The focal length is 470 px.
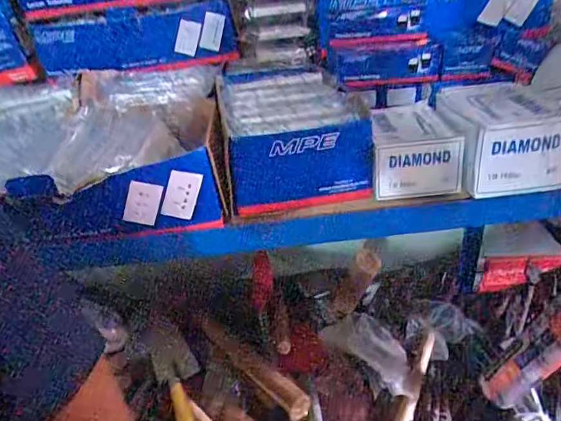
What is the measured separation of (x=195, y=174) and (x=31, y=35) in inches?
16.23

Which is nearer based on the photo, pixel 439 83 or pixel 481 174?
pixel 481 174

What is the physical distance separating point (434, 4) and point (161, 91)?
38.8 cm

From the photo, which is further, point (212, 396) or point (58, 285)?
point (212, 396)

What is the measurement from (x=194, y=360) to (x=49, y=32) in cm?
55.2

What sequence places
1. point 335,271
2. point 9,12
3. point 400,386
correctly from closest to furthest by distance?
point 9,12 < point 400,386 < point 335,271

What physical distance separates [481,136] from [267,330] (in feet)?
1.778

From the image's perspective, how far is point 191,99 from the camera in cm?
54.0

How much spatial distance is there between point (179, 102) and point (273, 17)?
0.220 m

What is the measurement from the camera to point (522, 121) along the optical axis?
0.434m

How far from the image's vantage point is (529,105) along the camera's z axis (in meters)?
0.475

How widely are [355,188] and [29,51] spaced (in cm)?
50.3

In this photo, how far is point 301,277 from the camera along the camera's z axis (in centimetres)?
86.9

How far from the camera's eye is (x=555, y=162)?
44.9 centimetres

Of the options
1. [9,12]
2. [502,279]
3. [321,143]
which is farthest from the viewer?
[502,279]

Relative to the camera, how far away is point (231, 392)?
804 mm

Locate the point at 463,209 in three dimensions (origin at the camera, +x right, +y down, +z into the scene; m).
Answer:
(0.186, -0.001, 0.477)

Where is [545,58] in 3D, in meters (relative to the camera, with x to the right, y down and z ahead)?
(0.309, -0.177, 0.547)

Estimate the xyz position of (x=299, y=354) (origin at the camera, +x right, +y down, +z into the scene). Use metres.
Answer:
(0.033, 0.253, 0.825)

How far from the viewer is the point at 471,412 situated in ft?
2.496

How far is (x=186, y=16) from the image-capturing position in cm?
64.4

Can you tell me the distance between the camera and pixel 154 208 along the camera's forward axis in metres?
0.427

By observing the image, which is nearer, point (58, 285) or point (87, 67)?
point (58, 285)
